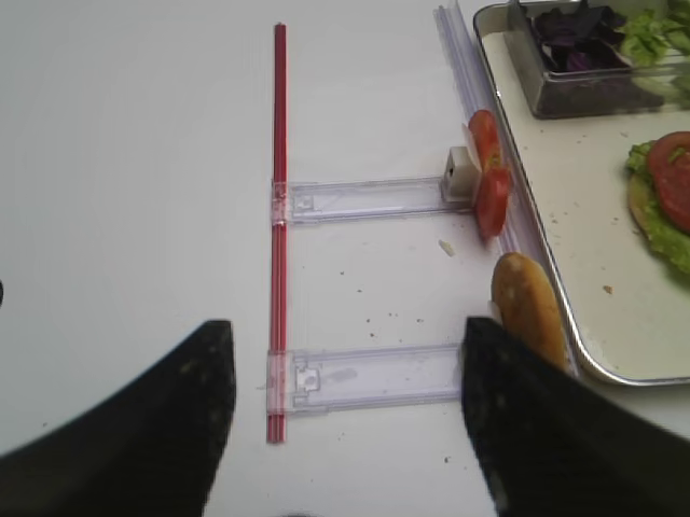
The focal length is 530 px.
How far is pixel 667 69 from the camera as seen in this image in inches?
16.69

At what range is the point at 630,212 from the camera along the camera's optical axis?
0.394m

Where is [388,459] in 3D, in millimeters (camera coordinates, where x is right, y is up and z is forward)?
(24, -130, 306)

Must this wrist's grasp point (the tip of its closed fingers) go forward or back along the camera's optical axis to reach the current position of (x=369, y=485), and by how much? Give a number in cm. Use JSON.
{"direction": "forward", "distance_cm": 17.7}

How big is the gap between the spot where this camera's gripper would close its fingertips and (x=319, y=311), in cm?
23.9

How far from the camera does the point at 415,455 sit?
306 mm

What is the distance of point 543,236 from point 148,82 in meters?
0.371

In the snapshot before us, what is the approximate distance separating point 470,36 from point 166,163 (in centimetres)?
31.1

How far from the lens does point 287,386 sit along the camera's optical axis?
1.083 feet

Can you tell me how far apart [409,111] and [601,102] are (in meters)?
0.157

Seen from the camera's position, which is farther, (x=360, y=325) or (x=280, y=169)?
(x=280, y=169)

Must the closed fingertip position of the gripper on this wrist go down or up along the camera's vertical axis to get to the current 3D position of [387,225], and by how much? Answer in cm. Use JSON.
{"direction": "up", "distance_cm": 3.4}

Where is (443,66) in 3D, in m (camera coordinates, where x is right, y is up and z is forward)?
(0.091, 0.156, 0.494)

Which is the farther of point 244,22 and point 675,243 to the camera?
point 244,22

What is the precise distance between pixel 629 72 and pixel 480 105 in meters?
0.116

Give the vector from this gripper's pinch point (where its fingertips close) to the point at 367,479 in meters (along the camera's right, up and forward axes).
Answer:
(0.011, -0.111, 0.179)

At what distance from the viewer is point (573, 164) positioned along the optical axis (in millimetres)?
422

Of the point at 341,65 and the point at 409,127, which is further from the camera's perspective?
the point at 341,65

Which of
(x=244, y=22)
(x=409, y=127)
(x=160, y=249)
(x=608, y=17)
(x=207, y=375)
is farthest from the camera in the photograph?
(x=244, y=22)

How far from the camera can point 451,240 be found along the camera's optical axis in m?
0.387

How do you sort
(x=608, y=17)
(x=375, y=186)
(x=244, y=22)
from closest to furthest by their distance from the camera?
(x=375, y=186) → (x=608, y=17) → (x=244, y=22)

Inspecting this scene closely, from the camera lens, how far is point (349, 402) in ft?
1.063

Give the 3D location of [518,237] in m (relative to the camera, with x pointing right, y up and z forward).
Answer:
(0.124, -0.003, 0.384)

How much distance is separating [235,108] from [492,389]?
415 mm

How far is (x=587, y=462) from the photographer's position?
0.065 metres

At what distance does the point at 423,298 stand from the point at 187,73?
1.020 feet

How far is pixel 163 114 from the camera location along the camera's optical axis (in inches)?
18.40
